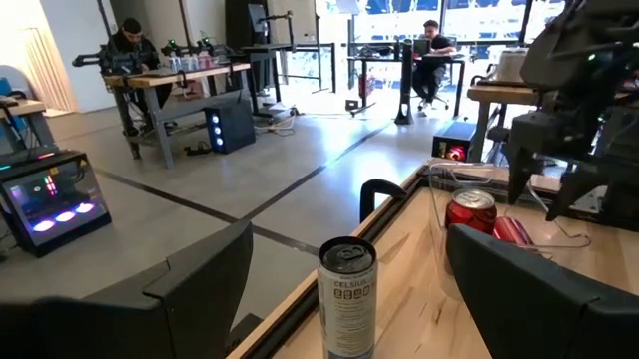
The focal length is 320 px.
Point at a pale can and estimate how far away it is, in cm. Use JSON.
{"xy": [347, 293], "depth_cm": 28.7}
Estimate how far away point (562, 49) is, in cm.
32.8
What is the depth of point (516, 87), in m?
1.837
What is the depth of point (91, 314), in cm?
4.2
